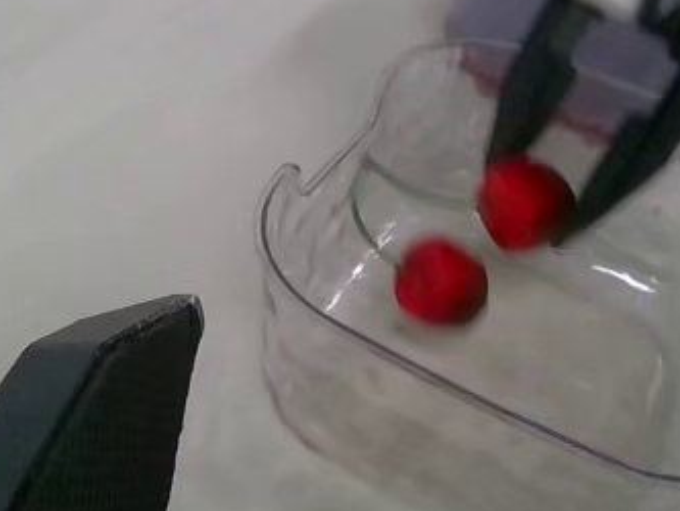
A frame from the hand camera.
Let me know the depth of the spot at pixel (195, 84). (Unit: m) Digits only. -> 0.370
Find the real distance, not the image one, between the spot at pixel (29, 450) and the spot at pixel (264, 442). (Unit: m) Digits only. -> 0.181
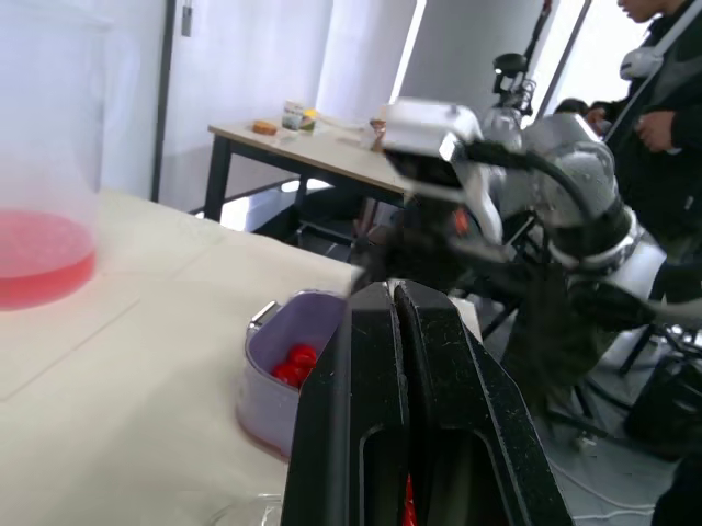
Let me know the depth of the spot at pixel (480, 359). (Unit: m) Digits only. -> 0.066
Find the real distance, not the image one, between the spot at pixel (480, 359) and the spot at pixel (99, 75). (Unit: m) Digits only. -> 0.463
